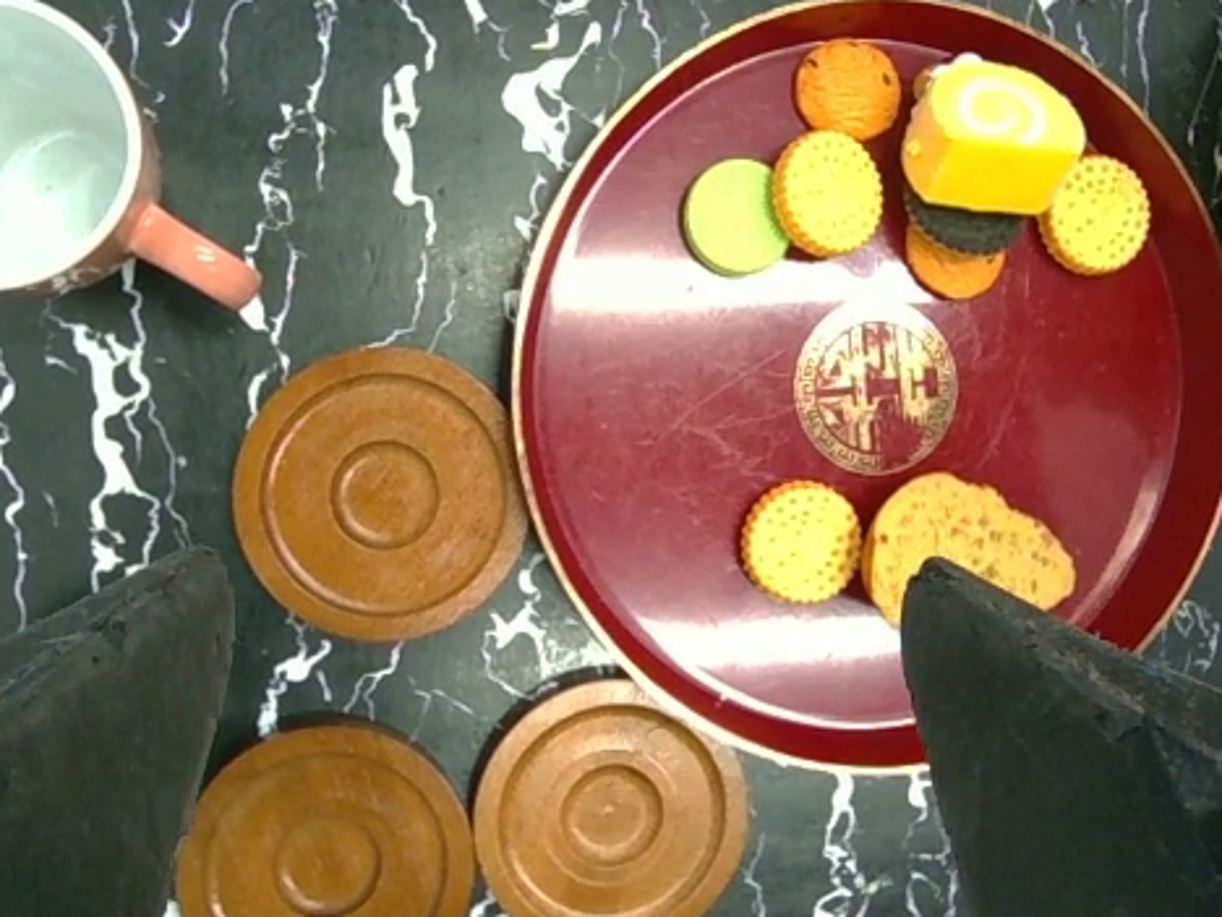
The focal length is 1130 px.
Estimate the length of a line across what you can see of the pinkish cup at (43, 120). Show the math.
Real size ≈ 7.9 cm
Endpoints: (34, 291), (49, 7)
Size in pixels = √((49 − 34)² + (291 − 7)²) = 284 px
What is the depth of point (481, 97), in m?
0.43
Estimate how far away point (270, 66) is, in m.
0.42
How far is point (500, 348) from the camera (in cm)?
43.5
